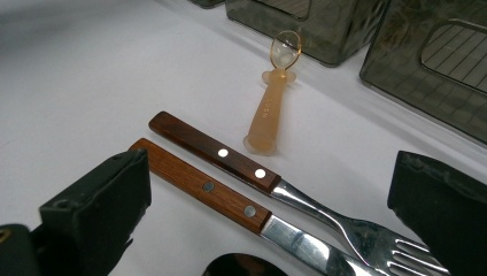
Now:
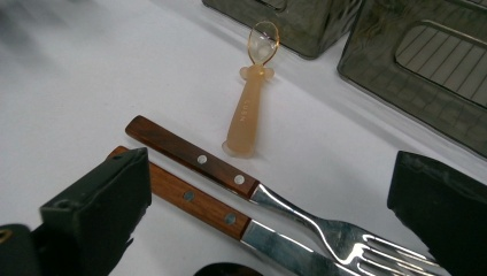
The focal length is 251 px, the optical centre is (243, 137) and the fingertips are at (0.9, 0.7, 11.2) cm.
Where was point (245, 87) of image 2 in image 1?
[266, 90]
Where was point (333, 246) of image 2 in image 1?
[359, 246]
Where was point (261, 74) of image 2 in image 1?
[283, 77]
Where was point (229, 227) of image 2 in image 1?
[248, 219]
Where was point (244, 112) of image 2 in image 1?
[266, 109]
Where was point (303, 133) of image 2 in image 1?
[326, 135]
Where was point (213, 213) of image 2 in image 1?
[232, 204]
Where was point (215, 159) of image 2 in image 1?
[236, 153]
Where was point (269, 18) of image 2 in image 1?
[291, 29]
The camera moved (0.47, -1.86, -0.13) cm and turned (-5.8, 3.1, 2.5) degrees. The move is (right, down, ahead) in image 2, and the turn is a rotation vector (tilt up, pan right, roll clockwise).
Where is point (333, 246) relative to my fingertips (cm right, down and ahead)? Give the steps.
In image 1: (359, 246)
Lens distortion: small
With the camera's turn undone = (359, 246) rotated by (5.8, -3.1, -2.5) degrees = (343, 210)
Parallax in y = 210 - 246 = -36 px
Pixels from centre = 210 - 137 = 73 px
Depth = (focal length × move down - pixels from centre × move ahead) / parallax = (251 × (-1.86) - 73 × (-0.13)) / (-36) = (-466.86 - (-9.49)) / (-36) = -457.37 / (-36) = 12.7 cm
Right of the camera = (x - centre x) × depth / focal length = (333 - 243) × 12.7 / 251 = 4.6 cm
Down from the camera = (y - centre y) × depth / focal length = (246 - 137) × 12.7 / 251 = 5.5 cm
Offset = (right, down, depth) - fingertips = (4.6, 5.5, 12.7) - (0.9, 0.7, 11.2) = (3.7, 4.8, 1.5) cm
Between the fingers? no
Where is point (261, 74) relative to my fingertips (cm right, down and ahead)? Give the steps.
In image 1: (283, 77)
Lens distortion: small
With the camera's turn undone = (283, 77) rotated by (5.8, -3.1, -2.5) degrees = (267, 48)
Parallax in y = 48 - 74 = -26 px
Pixels from centre = 48 - 137 = -89 px
Depth = (focal length × move down - pixels from centre × move ahead) / parallax = (251 × (-1.86) - (-89) × (-0.13)) / (-26) = (-466.86 - 11.57) / (-26) = -478.43 / (-26) = 18.4 cm
Right of the camera = (x - centre x) × depth / focal length = (261 - 243) × 18.4 / 251 = 1.3 cm
Down from the camera = (y - centre y) × depth / focal length = (74 - 137) × 18.4 / 251 = -4.6 cm
Offset = (right, down, depth) - fingertips = (1.3, -4.6, 18.4) - (0.9, 0.7, 11.2) = (0.4, -5.3, 7.2) cm
Between the fingers? no
